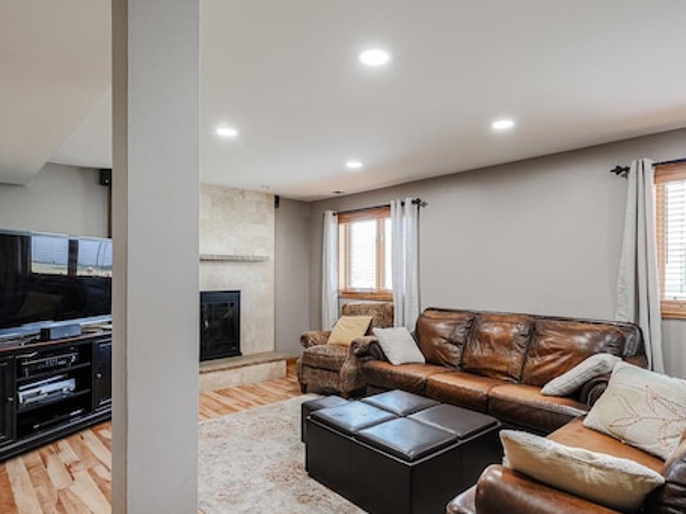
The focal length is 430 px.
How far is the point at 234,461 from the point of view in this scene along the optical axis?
305 cm

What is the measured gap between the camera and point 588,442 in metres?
2.21

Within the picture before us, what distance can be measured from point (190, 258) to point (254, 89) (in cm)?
162

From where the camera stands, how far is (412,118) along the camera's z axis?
301 cm

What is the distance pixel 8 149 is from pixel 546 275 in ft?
14.5

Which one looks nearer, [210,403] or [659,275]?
[659,275]

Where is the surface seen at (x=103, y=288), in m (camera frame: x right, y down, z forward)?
(-2.19, 0.30, 3.99)

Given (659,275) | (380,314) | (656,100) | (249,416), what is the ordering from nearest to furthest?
(656,100) → (659,275) → (249,416) → (380,314)

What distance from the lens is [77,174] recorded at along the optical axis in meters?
4.44

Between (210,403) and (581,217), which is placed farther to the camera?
(210,403)

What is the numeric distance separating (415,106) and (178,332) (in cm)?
216

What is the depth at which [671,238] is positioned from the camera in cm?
324

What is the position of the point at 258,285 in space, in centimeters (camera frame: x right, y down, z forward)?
(-114, 40, 589)

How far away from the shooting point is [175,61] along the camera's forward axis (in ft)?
4.08

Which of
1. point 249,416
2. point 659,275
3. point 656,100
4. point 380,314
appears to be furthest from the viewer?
point 380,314

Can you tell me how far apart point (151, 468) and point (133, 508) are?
109 millimetres

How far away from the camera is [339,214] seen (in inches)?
241

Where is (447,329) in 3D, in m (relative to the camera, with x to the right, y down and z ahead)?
(1.05, 0.73, 4.27)

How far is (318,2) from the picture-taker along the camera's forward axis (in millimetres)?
1683

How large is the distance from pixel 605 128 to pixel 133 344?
3436 millimetres

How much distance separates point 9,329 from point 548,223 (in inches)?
179

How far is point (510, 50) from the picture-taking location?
205 centimetres
